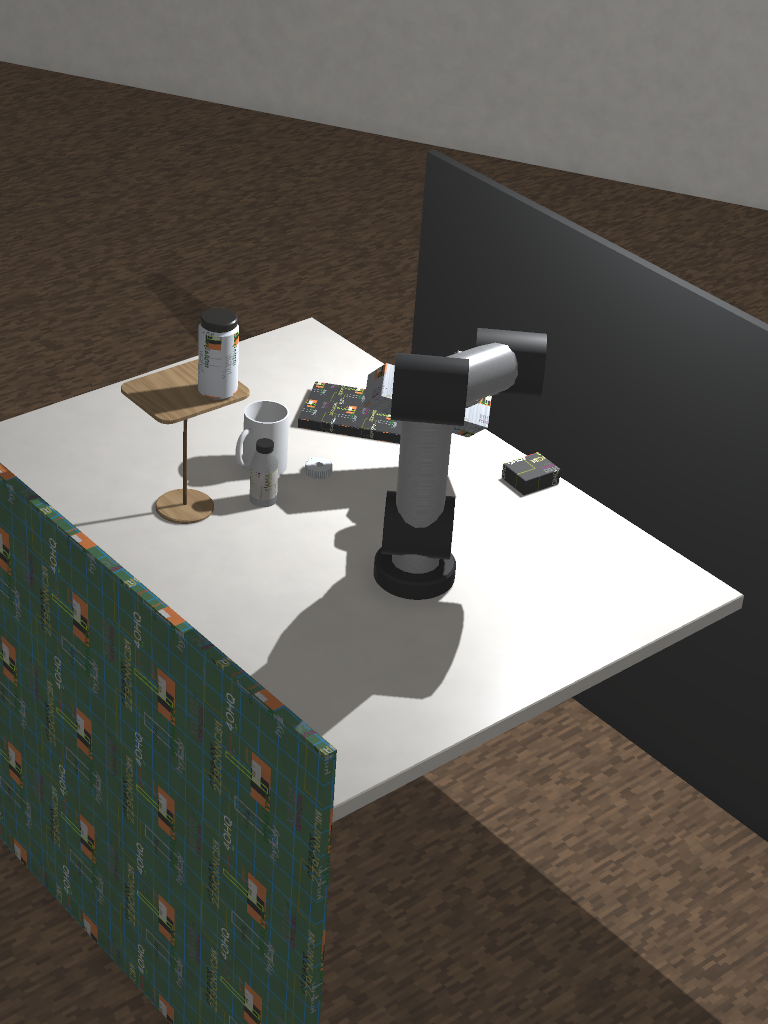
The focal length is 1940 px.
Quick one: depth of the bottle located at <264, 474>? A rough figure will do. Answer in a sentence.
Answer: Measured from the camera, the bottle located at <264, 474> is 3.3 meters away.
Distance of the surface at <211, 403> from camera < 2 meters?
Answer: no
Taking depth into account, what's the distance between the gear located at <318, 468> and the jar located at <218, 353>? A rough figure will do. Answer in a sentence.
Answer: The segment joining the gear located at <318, 468> and the jar located at <218, 353> has a length of 0.4 meters.
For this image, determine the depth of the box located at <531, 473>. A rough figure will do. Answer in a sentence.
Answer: The box located at <531, 473> is at a depth of 3.4 meters.
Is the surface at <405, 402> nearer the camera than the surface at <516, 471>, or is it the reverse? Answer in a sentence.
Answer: Comparing the surface at <405, 402> with the surface at <516, 471>, the nearer to the camera is the surface at <405, 402>.
